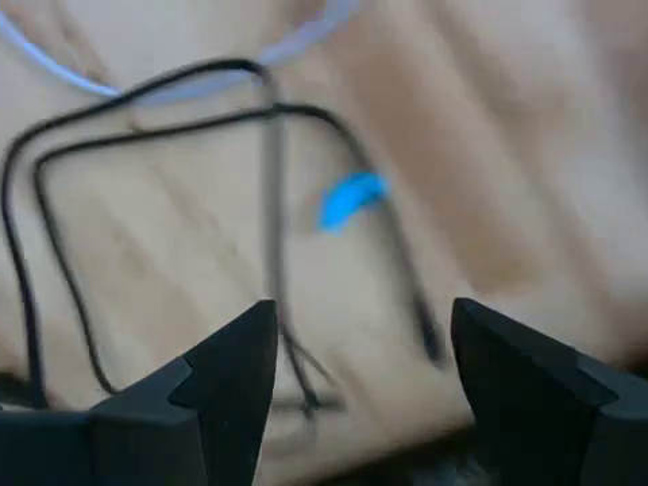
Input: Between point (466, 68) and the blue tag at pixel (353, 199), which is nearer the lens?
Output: Should be point (466, 68).
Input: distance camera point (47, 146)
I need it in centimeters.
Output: 22.6 cm or so.
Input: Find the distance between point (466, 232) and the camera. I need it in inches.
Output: Estimated at 8.0 in.
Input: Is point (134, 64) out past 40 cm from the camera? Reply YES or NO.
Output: NO.
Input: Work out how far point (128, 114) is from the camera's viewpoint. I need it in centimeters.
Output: Estimated at 21.1 cm.
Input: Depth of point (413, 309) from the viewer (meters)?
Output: Maybe 0.224 m.
